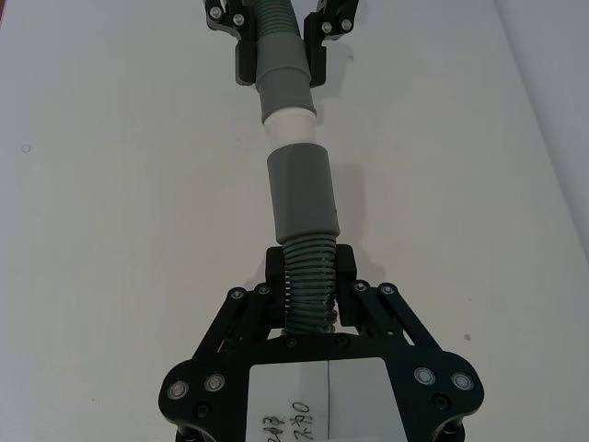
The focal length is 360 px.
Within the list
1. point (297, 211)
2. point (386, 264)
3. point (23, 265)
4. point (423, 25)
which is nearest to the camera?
point (297, 211)

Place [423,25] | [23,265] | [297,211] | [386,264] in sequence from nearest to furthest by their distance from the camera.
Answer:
[297,211] < [23,265] < [386,264] < [423,25]

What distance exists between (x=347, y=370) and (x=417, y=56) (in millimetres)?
321

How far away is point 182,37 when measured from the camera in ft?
0.912

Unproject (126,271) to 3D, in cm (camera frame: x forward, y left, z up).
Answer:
(21.5, 10.1, -3.0)

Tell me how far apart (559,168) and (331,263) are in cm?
30.0

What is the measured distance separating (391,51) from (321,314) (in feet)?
0.921

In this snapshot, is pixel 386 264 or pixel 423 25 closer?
pixel 386 264

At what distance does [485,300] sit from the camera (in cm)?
27.6

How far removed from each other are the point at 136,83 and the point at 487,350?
31.9cm

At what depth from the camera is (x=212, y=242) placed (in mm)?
230

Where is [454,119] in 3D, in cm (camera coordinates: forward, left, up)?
(32.7, -14.4, 9.2)

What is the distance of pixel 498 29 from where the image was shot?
0.383 meters

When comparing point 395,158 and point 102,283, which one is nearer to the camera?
point 102,283

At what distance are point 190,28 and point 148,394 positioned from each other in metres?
0.261

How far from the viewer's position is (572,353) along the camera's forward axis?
27.7cm

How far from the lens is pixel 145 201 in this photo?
231 mm

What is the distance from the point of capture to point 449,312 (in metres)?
0.265

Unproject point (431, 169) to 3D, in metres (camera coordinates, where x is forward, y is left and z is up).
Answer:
(0.305, -0.114, 0.043)

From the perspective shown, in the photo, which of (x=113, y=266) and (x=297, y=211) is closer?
(x=297, y=211)

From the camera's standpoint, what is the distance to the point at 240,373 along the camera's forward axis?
11.2 cm

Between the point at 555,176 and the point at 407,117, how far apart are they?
0.153 m

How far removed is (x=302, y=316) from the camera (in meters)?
0.152
